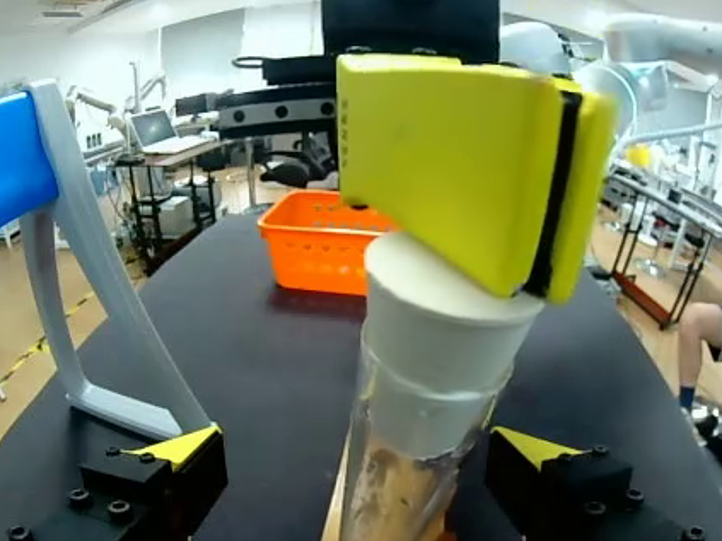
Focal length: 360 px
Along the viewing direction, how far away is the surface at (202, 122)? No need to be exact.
~468 cm
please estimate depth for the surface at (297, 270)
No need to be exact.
~44 cm
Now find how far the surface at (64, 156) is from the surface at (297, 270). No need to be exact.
~31 cm
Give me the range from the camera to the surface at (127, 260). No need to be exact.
~218 cm
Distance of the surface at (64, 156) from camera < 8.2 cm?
nope
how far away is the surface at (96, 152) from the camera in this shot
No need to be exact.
~241 cm
